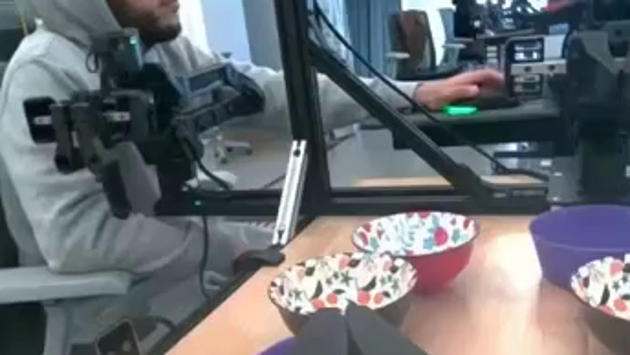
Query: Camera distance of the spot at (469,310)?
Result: 0.514 m
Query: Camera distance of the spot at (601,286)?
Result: 0.447 m
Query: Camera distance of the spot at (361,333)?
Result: 0.090 m
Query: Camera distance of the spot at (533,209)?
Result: 0.724 m
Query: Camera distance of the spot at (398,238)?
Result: 0.614 m
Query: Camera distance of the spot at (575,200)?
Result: 0.683 m
